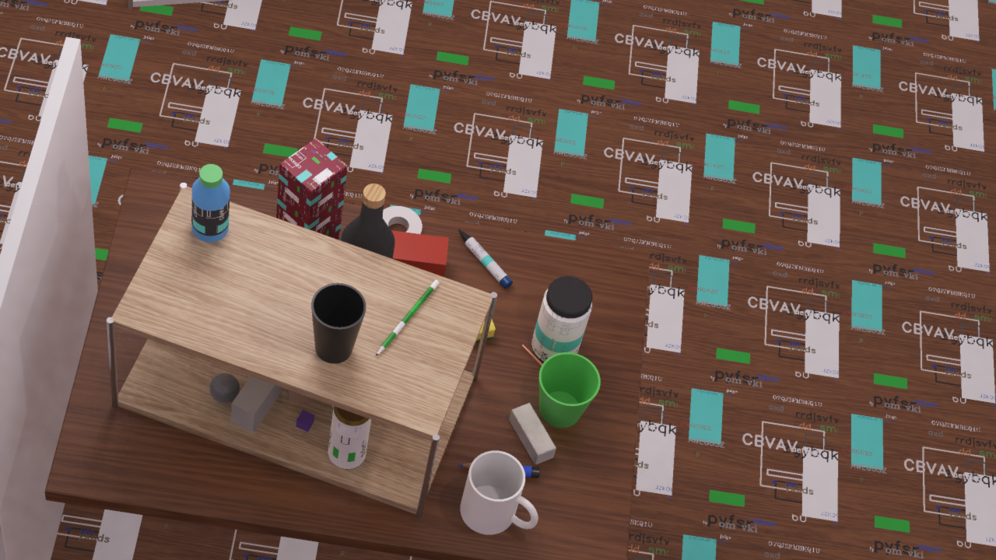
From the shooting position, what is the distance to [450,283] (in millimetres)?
2681

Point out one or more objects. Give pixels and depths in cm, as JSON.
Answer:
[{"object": "ball", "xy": [224, 388], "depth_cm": 274.3}, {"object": "cup", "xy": [337, 320], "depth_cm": 259.0}]

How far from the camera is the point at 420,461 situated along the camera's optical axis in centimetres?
276.5

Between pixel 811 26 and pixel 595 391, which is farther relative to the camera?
pixel 811 26

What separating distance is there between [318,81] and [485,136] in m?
0.351

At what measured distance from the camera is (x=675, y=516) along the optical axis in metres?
3.470

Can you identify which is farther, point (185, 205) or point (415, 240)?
point (415, 240)

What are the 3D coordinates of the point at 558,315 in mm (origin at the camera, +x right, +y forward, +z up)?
(86, 2794, -50)

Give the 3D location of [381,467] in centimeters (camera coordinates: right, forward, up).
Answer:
(-16.3, 275.2, -26.3)

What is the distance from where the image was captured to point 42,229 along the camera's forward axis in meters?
2.717

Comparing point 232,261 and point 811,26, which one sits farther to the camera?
point 811,26

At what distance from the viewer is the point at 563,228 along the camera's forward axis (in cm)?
378.3

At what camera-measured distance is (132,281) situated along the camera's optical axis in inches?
102.99

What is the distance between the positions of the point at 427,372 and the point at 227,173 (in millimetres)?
1271

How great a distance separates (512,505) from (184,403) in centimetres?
48.9

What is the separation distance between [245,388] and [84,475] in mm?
250

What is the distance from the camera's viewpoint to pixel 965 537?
352.2cm

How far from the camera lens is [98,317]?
2841mm
